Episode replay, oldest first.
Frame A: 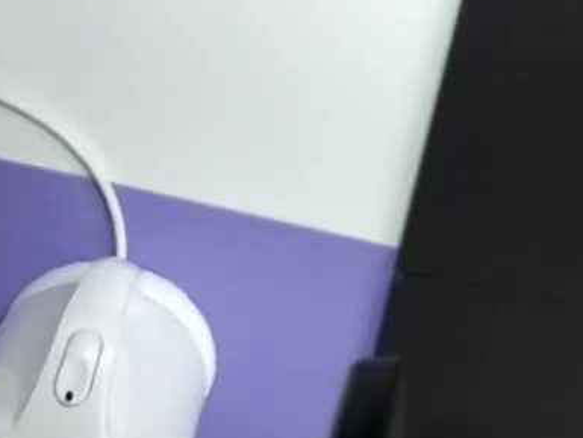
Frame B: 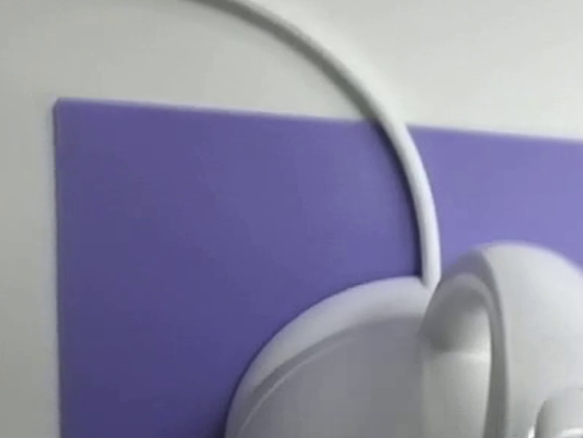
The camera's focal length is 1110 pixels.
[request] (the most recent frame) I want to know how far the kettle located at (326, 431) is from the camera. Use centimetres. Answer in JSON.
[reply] {"result_cm": 30.4}
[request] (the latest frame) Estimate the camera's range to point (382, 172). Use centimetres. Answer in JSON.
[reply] {"result_cm": 37.0}
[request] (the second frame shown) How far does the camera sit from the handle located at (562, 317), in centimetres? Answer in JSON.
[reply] {"result_cm": 23.7}
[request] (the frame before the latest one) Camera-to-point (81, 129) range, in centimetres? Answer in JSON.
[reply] {"result_cm": 70.5}
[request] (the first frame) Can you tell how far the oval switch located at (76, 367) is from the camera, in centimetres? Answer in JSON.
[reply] {"result_cm": 56.8}
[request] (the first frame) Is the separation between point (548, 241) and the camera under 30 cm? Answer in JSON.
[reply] {"result": false}
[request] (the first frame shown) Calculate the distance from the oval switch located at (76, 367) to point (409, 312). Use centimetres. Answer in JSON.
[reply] {"result_cm": 24.5}
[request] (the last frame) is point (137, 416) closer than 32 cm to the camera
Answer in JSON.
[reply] {"result": false}
